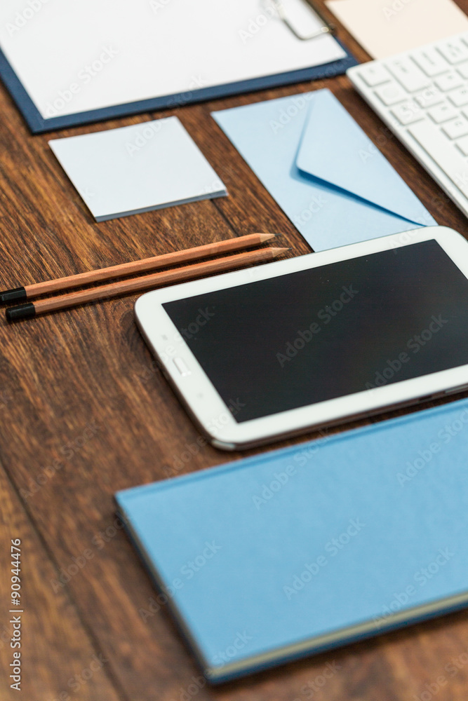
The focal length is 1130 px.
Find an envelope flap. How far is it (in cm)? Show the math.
Pixel: (352, 160)
Opposite edges: (307, 116), (426, 223)
Size in the image = sqrt((426 - 307)^2 + (223 - 116)^2) = 160 px
True size ≈ 10.5 cm
Distance from the camera = focal length * true size / size in the image = 1130 * 10.5 / 160 = 74.2 cm
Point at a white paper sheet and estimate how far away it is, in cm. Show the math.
Pixel: (137, 169)
Opposite edges: (60, 163), (215, 172)
Size in the image = sqrt((215 - 60)^2 + (172 - 163)^2) = 155 px
True size ≈ 9.8 cm
Distance from the camera = focal length * true size / size in the image = 1130 * 9.8 / 155 = 71.4 cm
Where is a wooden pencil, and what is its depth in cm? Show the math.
Pixel: (142, 284)
Opposite edges: (7, 315), (287, 248)
Size in the image = sqrt((287 - 7)^2 + (315 - 248)^2) = 288 px
True size ≈ 16.8 cm
Distance from the camera = focal length * true size / size in the image = 1130 * 16.8 / 288 = 65.9 cm
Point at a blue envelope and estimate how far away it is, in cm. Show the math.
Pixel: (323, 169)
Opposite edges: (233, 109), (405, 230)
Size in the image = sqrt((405 - 233)^2 + (230 - 109)^2) = 210 px
True size ≈ 13.8 cm
Distance from the camera = focal length * true size / size in the image = 1130 * 13.8 / 210 = 74.3 cm
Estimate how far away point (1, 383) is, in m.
0.614
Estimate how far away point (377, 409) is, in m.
0.613
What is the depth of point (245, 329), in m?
0.628
